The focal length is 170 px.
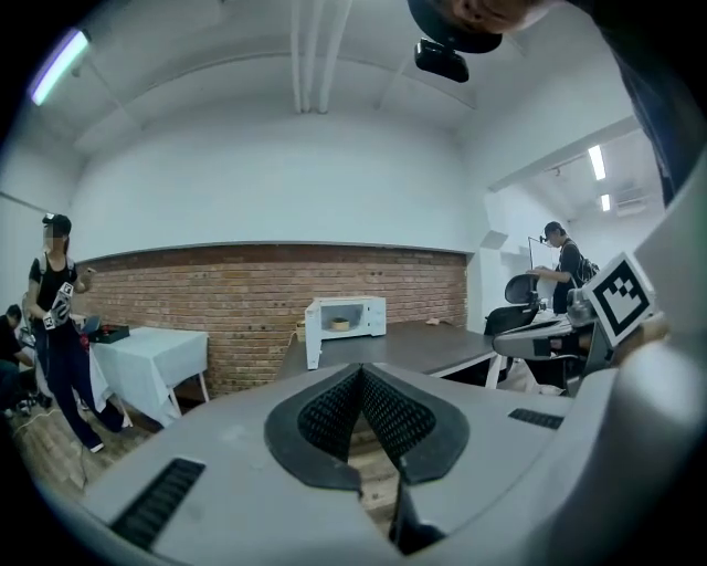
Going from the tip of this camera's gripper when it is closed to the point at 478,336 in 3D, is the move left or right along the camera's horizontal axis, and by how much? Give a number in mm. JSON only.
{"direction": "right", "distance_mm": 763}

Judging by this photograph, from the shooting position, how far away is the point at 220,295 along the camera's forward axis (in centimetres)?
105.5

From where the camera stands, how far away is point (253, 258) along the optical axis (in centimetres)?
112.9

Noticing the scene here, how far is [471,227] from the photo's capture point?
150.4 centimetres

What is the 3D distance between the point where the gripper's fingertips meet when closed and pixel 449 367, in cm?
70.5

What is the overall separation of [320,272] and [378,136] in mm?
1388

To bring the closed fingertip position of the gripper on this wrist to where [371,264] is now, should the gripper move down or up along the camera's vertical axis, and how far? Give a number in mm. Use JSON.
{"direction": "up", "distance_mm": 198}

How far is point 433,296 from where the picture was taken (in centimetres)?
150.9

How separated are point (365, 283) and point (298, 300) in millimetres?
534

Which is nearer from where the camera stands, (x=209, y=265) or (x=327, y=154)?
(x=209, y=265)

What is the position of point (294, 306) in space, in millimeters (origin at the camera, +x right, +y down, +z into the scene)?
(-464, 183, 1199)

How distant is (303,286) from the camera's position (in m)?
1.221

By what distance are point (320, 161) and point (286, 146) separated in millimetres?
325

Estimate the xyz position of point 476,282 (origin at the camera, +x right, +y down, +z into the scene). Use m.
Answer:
(1.237, 0.001, 1.504)

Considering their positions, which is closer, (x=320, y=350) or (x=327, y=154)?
(x=320, y=350)

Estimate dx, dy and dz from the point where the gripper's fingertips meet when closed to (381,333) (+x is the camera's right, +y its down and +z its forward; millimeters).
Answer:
(154, 273, 926)

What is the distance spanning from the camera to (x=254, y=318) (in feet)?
3.671

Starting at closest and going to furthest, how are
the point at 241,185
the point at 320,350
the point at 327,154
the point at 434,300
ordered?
the point at 320,350 → the point at 241,185 → the point at 327,154 → the point at 434,300

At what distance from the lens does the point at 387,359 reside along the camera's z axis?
701 millimetres

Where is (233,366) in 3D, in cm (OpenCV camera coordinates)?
(-96.0, 65.9, 105.4)

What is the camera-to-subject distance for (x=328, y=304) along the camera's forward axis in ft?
3.182

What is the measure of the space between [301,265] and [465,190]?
188.3 cm

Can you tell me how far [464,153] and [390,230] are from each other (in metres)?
1.565

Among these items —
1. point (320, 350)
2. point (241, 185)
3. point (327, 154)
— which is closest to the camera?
point (320, 350)

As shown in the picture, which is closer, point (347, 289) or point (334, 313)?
point (334, 313)

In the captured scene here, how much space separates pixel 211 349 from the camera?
101.3cm

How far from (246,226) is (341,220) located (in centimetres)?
67.6
